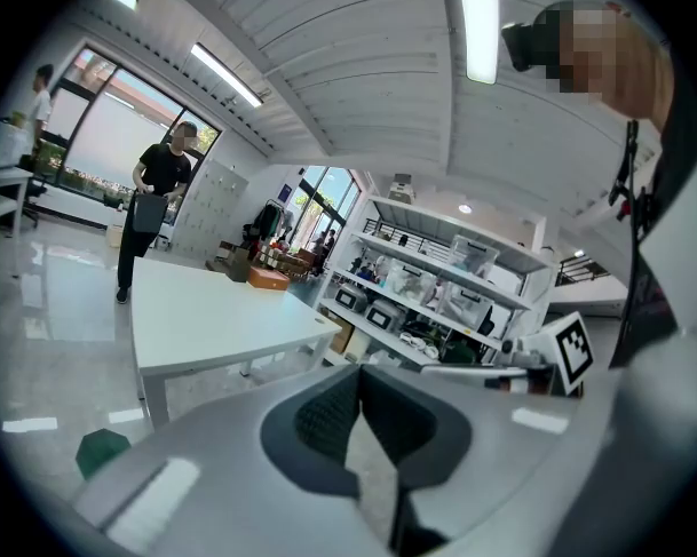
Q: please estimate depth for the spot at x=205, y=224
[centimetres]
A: 265.5 centimetres.
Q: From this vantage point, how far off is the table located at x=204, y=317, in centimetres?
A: Estimated at 41.0 centimetres.
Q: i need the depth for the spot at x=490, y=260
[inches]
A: The depth is 46.1 inches.
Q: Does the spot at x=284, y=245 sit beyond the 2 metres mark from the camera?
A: Yes.
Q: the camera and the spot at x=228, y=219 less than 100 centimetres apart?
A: No.
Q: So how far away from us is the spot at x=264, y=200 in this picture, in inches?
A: 151.5 inches.
